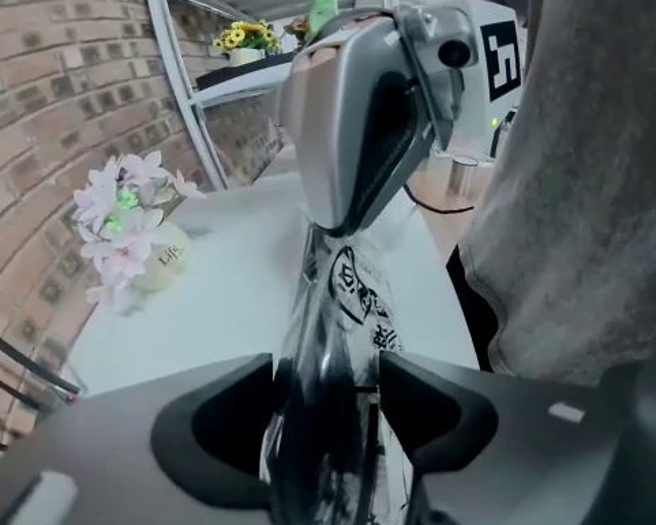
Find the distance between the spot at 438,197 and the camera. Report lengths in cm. 177.8 cm
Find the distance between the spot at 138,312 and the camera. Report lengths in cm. 25.4 cm
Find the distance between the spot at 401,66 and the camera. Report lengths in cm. 7.5 cm
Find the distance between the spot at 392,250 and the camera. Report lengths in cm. 28.0 cm
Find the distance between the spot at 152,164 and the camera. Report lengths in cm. 21.2 cm
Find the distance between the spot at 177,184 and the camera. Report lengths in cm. 24.7 cm
